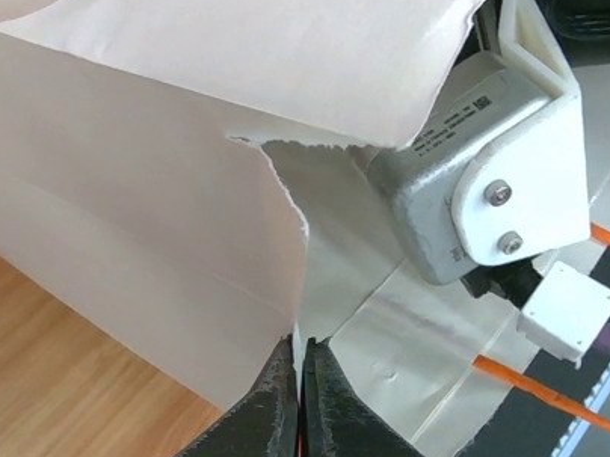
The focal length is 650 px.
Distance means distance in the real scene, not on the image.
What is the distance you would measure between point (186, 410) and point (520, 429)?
20.6 centimetres

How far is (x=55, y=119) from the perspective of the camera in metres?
0.144

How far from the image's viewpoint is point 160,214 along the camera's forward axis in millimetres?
143

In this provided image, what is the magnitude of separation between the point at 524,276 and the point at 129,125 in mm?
105

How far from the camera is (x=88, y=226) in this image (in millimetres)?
172

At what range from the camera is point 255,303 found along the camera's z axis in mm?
142

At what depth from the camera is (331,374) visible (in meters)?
0.116

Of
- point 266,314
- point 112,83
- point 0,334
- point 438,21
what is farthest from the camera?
point 0,334

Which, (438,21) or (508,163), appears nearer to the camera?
(438,21)

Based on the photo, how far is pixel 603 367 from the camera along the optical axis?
0.428 m

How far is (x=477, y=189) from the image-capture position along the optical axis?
145 millimetres

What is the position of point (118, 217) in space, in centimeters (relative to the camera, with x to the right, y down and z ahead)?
(-4.5, -0.2, 15.7)

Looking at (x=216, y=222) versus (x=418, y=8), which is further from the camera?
(x=216, y=222)

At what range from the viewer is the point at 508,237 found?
15.7 cm

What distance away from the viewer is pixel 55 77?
13.1cm

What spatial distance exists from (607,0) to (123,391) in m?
0.271

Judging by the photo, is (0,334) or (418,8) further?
(0,334)

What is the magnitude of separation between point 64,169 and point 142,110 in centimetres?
4.9

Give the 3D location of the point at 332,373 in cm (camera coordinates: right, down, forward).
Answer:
(0.5, 2.7, 11.8)

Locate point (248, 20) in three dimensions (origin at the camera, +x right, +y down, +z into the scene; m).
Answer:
(-0.009, -0.033, 0.107)

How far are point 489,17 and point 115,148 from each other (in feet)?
0.327

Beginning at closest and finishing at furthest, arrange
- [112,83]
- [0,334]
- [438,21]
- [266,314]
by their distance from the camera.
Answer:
1. [438,21]
2. [112,83]
3. [266,314]
4. [0,334]

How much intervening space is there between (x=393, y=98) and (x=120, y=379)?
27.8 cm
